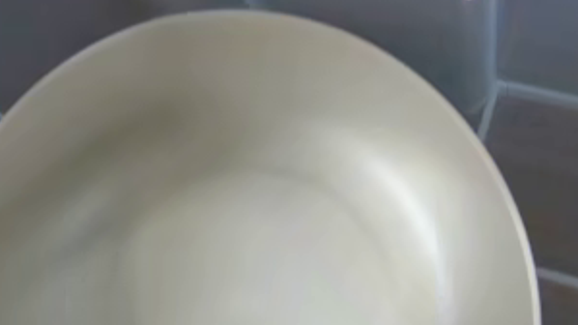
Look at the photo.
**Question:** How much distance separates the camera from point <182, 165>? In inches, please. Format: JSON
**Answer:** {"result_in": 10.0}

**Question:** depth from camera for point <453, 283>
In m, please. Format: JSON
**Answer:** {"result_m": 0.210}

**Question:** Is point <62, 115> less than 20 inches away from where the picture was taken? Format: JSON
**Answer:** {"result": true}

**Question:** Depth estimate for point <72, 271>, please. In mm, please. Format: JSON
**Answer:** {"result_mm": 251}

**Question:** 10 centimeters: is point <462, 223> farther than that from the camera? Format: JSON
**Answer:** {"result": true}

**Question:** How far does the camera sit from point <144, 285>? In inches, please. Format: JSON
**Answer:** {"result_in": 9.9}

